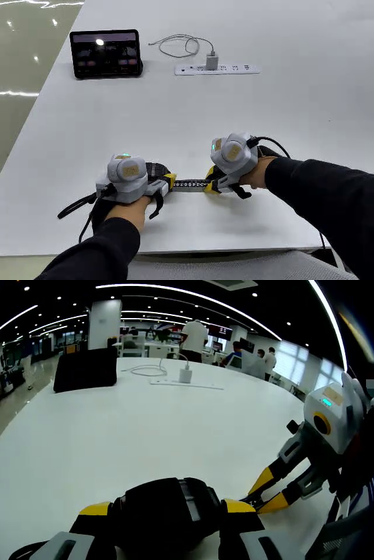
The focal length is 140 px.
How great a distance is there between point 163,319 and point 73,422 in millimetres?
6615

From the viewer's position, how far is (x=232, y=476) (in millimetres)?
199

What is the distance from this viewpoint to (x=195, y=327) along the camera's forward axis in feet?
8.093

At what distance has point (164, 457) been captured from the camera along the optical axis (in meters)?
0.205

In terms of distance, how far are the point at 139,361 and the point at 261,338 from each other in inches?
257.35

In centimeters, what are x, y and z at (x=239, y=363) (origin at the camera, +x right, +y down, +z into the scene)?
(102.7, -111.8, 251.9)

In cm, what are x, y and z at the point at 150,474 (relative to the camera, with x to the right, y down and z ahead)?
(-4.8, 7.2, 17.4)

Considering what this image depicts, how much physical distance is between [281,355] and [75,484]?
6.392 meters

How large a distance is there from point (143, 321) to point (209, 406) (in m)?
6.598

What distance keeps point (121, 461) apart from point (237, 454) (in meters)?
0.198

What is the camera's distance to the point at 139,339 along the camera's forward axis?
245.2 centimetres

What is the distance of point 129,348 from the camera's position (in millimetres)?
2444

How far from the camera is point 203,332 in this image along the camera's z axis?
2.534 metres

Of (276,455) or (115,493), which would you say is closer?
(115,493)

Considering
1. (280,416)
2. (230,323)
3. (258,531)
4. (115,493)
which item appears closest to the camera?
(258,531)

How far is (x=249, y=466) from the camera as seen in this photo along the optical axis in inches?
8.79

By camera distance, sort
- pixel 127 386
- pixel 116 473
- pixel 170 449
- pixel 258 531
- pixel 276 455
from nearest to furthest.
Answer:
pixel 258 531, pixel 116 473, pixel 170 449, pixel 276 455, pixel 127 386

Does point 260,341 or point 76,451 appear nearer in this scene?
point 76,451

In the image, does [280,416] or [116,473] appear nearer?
[116,473]

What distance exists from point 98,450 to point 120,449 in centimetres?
3.6

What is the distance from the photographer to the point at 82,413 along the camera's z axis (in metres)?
0.252

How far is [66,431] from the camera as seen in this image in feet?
0.642

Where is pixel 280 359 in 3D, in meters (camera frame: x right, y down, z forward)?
(3.766, -2.475, 4.396)
